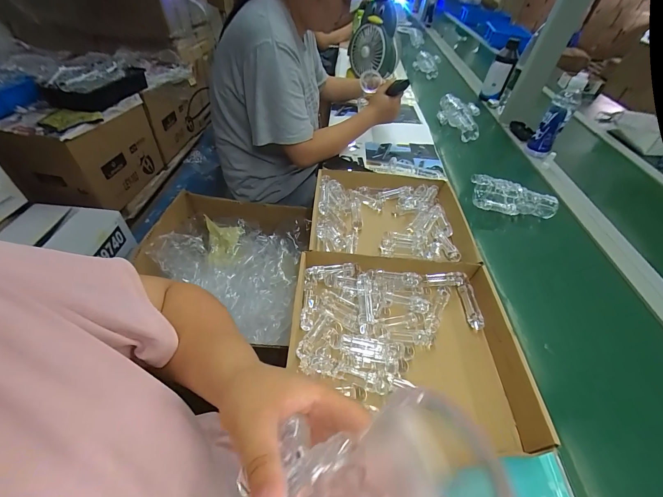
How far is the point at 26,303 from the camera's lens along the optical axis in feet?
0.614

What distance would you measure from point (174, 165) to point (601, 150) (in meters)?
2.303

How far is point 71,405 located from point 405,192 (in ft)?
2.168

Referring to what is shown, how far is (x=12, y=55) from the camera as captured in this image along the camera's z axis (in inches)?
55.72

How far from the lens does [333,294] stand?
496mm

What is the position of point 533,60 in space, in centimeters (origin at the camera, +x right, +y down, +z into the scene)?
(69.0, -64.2, 102.6)

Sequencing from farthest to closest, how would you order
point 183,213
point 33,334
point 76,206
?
point 76,206
point 183,213
point 33,334

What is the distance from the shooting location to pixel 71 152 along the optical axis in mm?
1359

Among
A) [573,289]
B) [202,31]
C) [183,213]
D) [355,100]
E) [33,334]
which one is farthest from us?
[202,31]

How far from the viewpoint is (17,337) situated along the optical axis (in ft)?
0.570

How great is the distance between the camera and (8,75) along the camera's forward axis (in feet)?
4.383

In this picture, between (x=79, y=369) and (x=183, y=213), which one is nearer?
(x=79, y=369)

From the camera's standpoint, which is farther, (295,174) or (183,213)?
(295,174)

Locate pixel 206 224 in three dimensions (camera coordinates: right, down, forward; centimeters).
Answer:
(-33.6, -6.5, 80.5)

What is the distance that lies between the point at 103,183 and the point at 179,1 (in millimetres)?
1317

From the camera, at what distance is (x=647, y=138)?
1.065 m

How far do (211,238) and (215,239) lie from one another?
0.013m

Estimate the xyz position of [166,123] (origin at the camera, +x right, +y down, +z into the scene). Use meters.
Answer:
(-1.024, -0.772, 1.852)

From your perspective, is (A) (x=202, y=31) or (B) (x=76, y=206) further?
(A) (x=202, y=31)

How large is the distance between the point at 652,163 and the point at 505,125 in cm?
49.2

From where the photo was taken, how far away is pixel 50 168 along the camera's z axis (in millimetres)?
1326

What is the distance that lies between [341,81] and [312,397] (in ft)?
3.648

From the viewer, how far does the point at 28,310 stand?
18.6 centimetres
